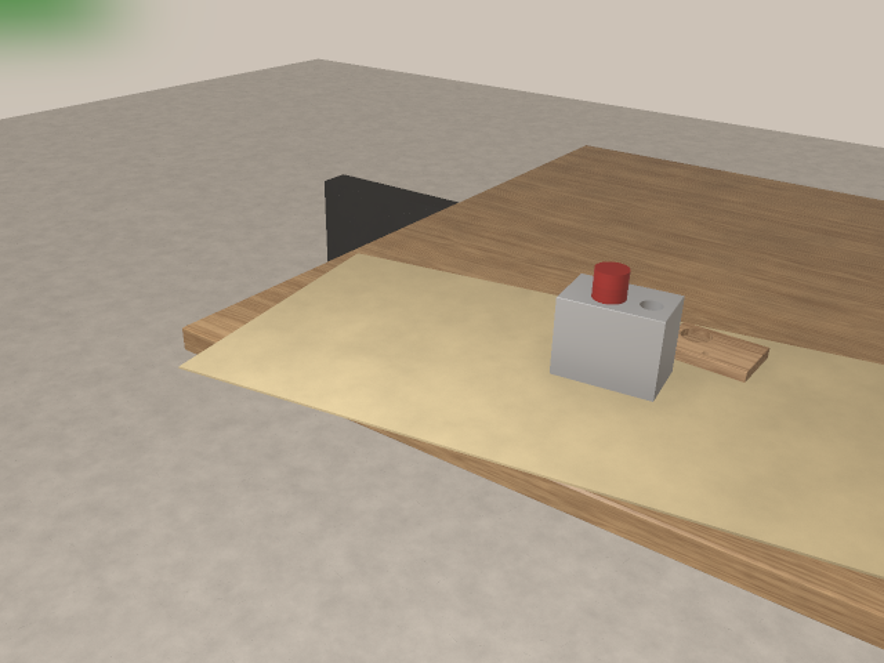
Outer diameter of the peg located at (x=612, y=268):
0.03 metres
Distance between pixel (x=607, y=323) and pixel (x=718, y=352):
0.14 metres
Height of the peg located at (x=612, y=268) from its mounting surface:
0.03 metres
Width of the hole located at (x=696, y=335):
0.03 metres
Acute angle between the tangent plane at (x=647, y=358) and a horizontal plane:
90 degrees
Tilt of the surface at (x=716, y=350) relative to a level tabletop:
0 degrees
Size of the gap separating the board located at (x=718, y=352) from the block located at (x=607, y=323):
0.02 metres
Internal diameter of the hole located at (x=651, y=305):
0.02 metres
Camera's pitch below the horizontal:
27 degrees
